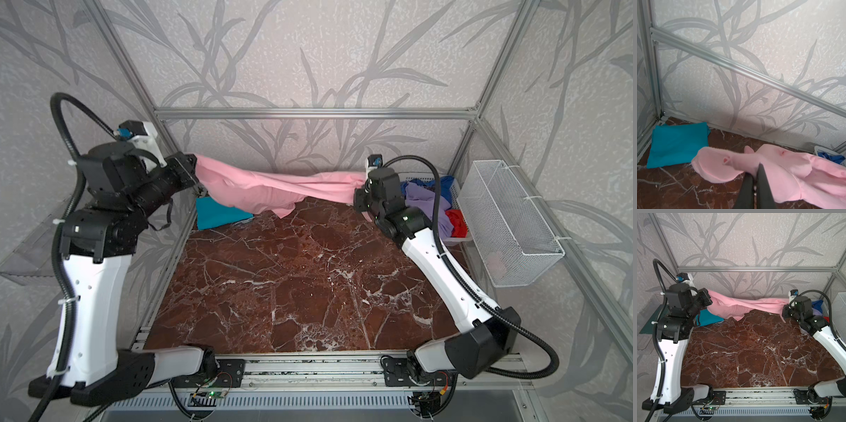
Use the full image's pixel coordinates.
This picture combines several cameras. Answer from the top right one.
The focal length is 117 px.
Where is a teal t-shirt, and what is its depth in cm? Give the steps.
Location: (676, 143)
Opposite edges: (677, 125), (679, 163)
Apparent size = √((679 − 677)² + (163 − 125)²) = 38 px
True size ≈ 17.2 cm
Distance from the camera = focal length × true size ÷ apparent size = 117 × 17.2 ÷ 38 = 53.0 cm
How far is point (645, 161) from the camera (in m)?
0.463
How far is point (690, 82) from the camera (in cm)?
54.7
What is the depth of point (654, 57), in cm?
45.5
